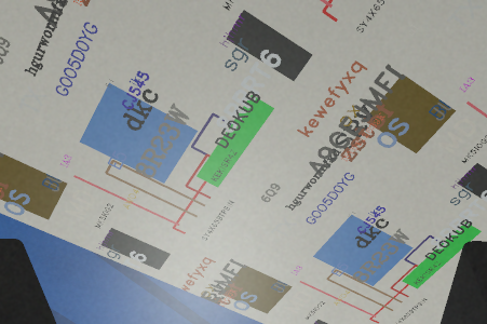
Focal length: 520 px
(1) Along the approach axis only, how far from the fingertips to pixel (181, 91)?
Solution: 2.9 inches
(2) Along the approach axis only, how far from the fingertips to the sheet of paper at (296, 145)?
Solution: 2.9 inches
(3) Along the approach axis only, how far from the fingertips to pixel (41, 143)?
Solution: 2.8 inches
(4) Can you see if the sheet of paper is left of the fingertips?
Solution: nope
